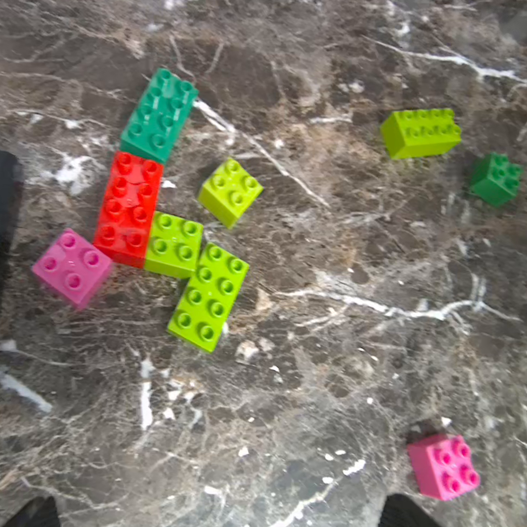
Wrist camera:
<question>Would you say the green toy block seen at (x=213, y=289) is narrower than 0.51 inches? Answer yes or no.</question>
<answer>no</answer>
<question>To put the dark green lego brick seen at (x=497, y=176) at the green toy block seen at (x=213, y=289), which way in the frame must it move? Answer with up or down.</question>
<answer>down</answer>
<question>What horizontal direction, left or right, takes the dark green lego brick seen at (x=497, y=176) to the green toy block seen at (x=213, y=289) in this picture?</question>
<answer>left</answer>
